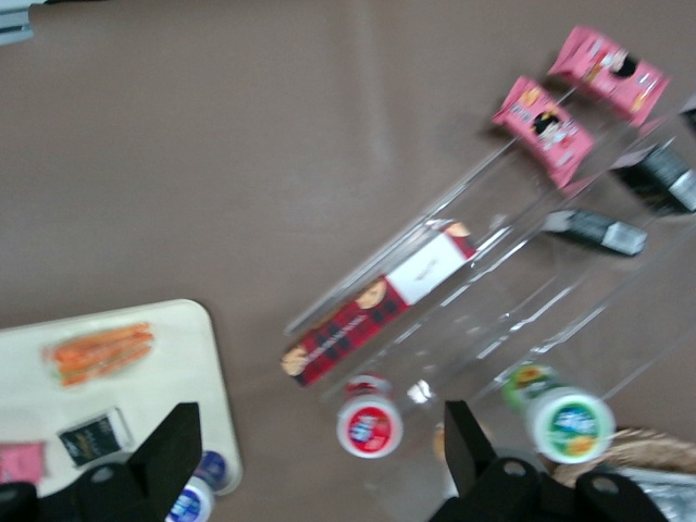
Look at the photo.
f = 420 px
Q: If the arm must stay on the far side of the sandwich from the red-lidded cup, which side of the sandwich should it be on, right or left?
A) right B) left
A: B
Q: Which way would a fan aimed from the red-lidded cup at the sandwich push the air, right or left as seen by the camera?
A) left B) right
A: A
